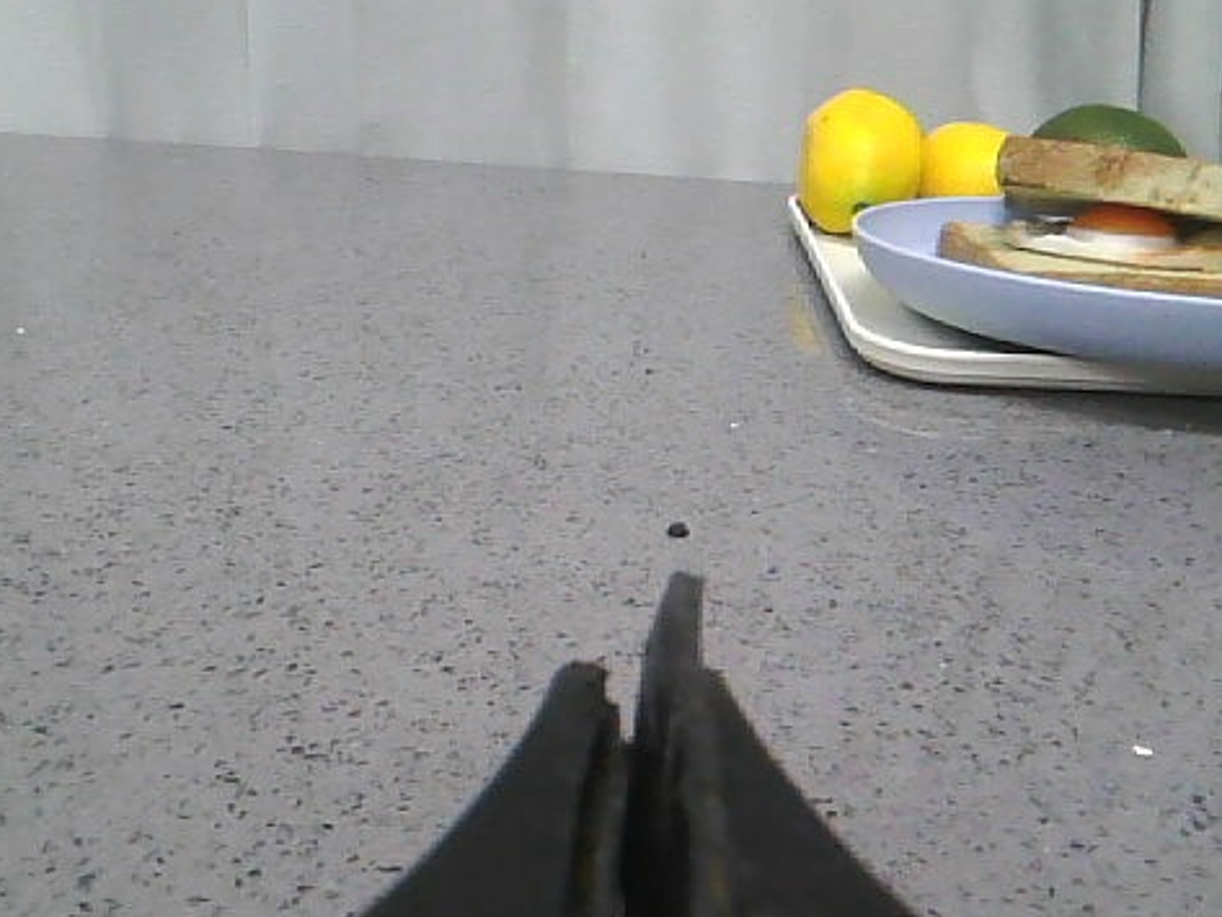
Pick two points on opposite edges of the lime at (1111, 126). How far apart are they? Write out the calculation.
Actual size ~ 5.9 cm
Opposite edges: (1052, 118), (1175, 135)
Size in the image = sqrt((1175 - 1052)**2 + (135 - 118)**2) = 124 px
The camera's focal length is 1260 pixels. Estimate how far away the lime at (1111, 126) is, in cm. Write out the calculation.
Depth = focal length * actual size / size in the image = 1260 * 5.9 / 124 = 60.0 cm
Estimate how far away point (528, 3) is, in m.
0.72
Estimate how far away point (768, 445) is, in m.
0.40
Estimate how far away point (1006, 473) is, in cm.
38.7
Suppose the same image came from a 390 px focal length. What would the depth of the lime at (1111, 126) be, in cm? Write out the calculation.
Depth = focal length * actual size / size in the image = 390 * 5.9 / 124 = 18.6 cm
